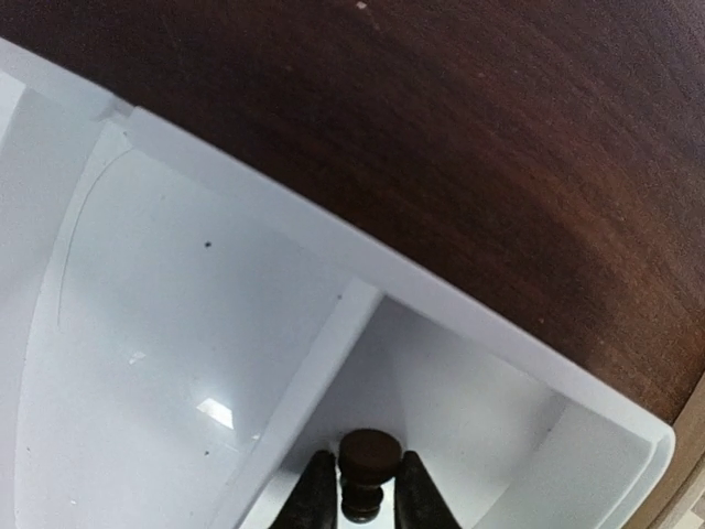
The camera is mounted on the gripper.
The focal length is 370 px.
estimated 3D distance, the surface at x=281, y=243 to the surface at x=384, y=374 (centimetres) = 4.2
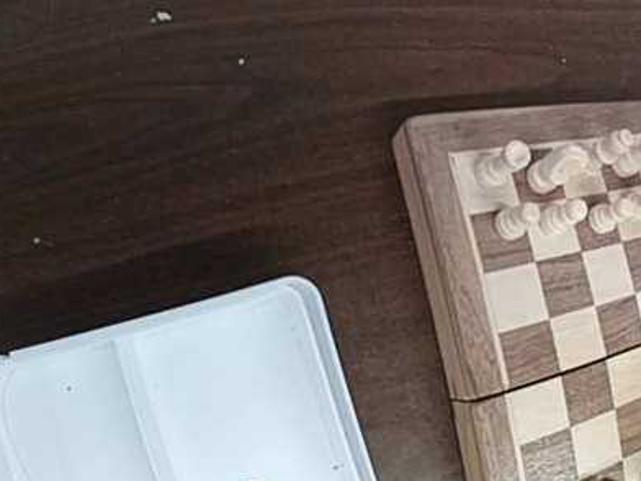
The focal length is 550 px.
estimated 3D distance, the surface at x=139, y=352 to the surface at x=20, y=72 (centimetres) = 16.9
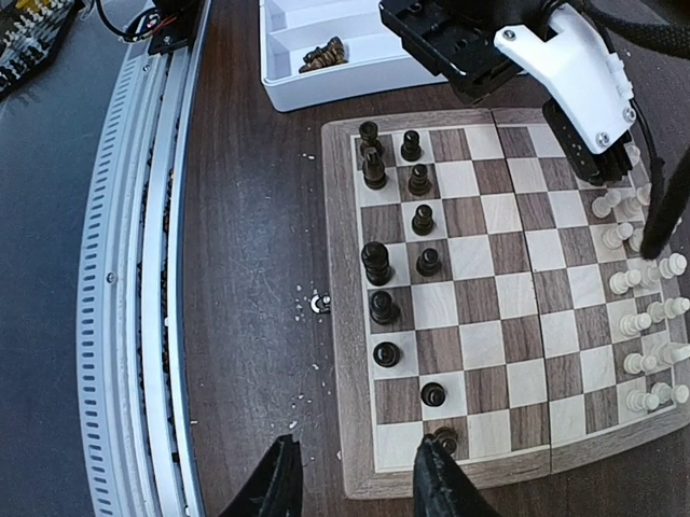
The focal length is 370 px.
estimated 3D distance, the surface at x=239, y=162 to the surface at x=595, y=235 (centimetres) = 30.9
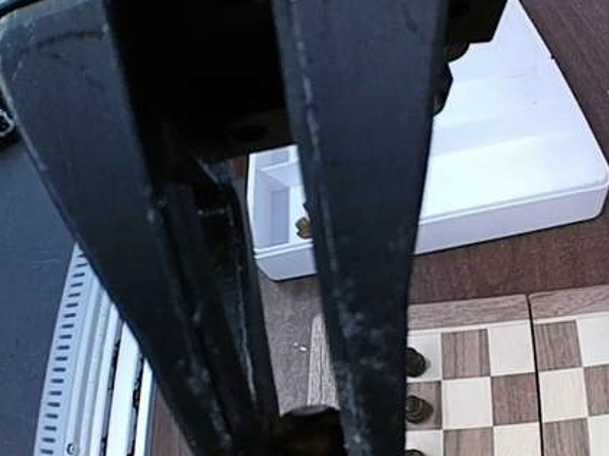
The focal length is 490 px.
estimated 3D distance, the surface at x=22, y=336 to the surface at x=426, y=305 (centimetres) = 39.8
